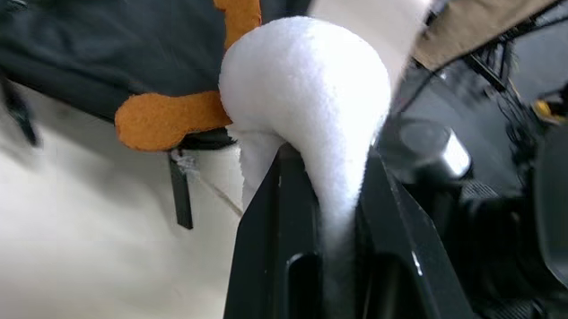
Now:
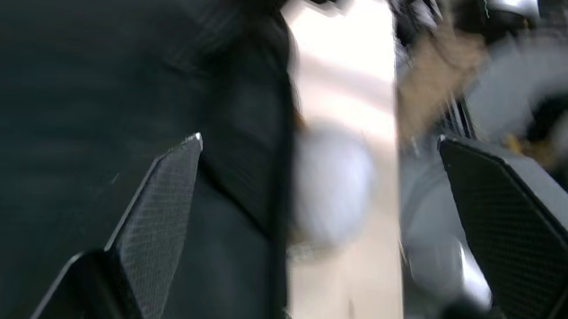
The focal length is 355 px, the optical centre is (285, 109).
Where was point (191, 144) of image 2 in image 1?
on the gripper
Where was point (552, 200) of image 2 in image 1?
on the gripper
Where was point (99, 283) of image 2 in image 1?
on the gripper
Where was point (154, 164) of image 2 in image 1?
on the gripper
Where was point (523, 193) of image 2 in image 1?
on the gripper
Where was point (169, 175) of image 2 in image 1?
on the gripper
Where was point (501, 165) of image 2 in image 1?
on the gripper
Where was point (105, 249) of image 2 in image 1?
on the gripper
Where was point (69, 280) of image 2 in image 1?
on the gripper
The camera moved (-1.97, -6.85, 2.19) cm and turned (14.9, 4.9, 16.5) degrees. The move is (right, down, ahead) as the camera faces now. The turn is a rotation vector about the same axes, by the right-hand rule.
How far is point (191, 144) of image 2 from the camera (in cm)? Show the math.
In image 1: it moves with the camera, so can't triangulate
Depth ~ 10.0 cm
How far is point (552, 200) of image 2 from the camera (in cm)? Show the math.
In image 1: it moves with the camera, so can't triangulate
Depth ~ 6.5 cm
